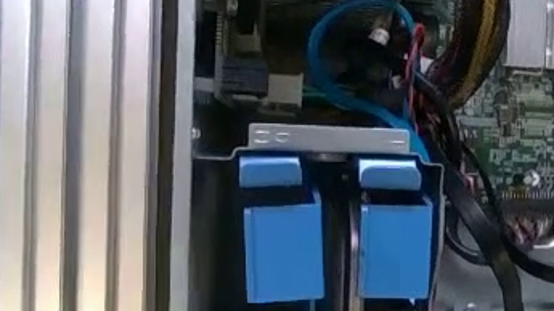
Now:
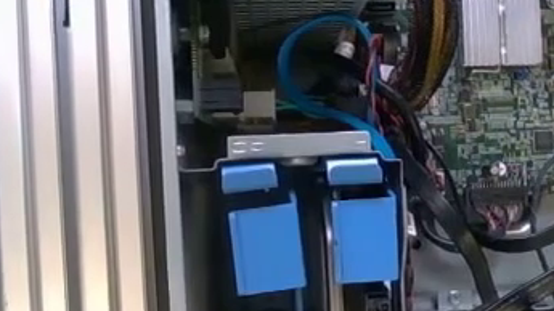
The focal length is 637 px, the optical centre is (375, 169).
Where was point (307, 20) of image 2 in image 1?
[344, 0]
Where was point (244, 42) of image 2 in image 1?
[272, 20]
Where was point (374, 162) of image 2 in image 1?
[412, 166]
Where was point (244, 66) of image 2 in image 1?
[270, 46]
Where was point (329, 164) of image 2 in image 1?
[362, 164]
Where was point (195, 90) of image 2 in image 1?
[217, 68]
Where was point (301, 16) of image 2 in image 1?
out of view
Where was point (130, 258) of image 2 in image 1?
[132, 241]
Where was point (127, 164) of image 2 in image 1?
[137, 140]
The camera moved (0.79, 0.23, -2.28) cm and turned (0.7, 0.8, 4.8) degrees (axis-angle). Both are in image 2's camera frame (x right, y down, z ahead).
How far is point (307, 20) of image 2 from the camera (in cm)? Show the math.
In image 1: (344, 0)
Lens distortion: small
With the camera's turn undone = (344, 0) rotated by (-0.7, -0.8, -4.8) degrees = (322, 12)
Shift in x = 322 - 307 = 15 px
Pixels from centre = 322 - 375 = -53 px
Depth = (focal length * move right - pixels from centre * move ahead) / shift = (637 * 0.79 - (-53) * (-2.28)) / 15 = (503.23 - 120.84) / 15 = 382.39 / 15 = 25.5 cm
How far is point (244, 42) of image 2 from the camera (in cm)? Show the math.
In image 1: (272, 20)
Lens distortion: small
With the camera's turn undone = (272, 20) rotated by (-0.7, -0.8, -4.8) degrees = (251, 37)
Shift in x = 251 - 244 = 7 px, too small to triangulate
Depth ~ 27.5 cm
